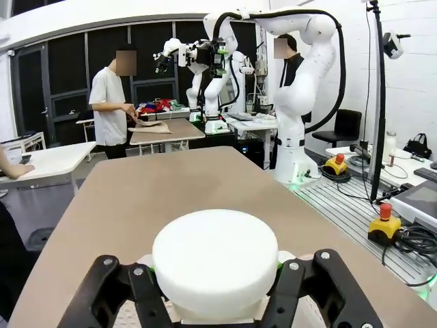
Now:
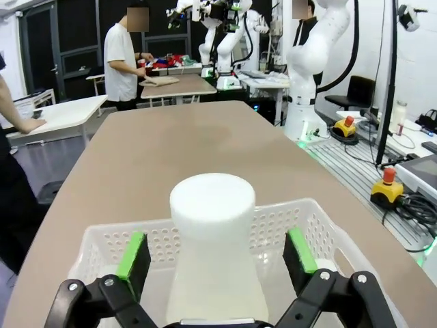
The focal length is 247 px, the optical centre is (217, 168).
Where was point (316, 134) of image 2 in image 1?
[307, 175]
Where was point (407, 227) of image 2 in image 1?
[408, 260]
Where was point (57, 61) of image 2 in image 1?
[47, 103]
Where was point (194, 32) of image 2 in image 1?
[181, 76]
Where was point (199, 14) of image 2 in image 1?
[186, 59]
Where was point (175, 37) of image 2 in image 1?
[162, 81]
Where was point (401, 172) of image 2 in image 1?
[397, 205]
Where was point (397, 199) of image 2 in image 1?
[396, 233]
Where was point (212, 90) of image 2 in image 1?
[200, 135]
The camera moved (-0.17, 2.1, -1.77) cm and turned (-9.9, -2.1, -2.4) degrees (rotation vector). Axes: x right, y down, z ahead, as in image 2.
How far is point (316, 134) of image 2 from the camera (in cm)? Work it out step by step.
Match in image 1: (307, 175)
Lens distortion: too large to triangulate
Estimated depth: about 95.5 cm
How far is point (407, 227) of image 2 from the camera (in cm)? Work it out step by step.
Match in image 1: (408, 260)
Lens distortion: too large to triangulate
Estimated depth: about 51.4 cm
